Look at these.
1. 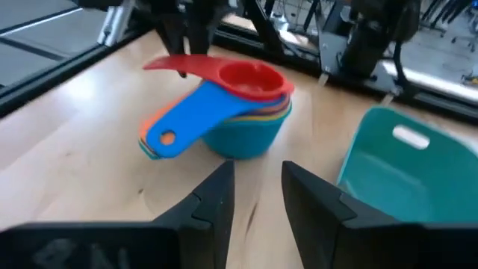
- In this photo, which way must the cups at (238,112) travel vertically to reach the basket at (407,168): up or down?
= down
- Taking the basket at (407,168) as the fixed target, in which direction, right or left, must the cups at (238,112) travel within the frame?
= right
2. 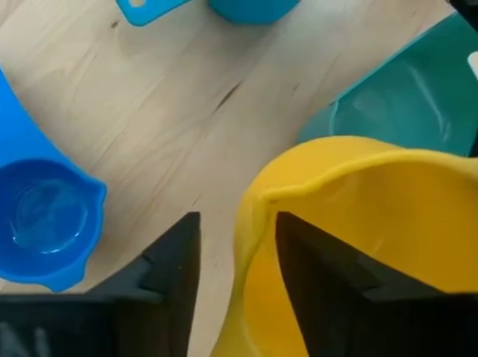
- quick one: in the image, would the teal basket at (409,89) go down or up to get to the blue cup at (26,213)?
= down
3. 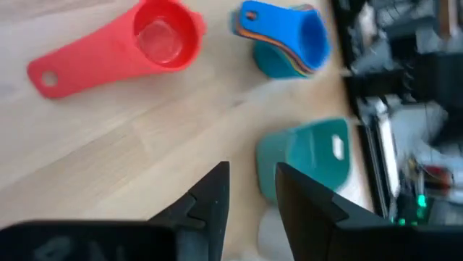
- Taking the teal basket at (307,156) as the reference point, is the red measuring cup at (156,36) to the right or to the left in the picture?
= left
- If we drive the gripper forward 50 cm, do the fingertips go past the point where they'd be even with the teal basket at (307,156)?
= Yes
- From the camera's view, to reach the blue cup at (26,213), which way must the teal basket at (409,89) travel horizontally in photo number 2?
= left
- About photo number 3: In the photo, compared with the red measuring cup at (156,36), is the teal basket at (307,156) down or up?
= down
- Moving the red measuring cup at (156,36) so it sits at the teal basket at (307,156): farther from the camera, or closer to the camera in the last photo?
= farther
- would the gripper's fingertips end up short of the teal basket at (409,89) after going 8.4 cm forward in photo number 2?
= Yes
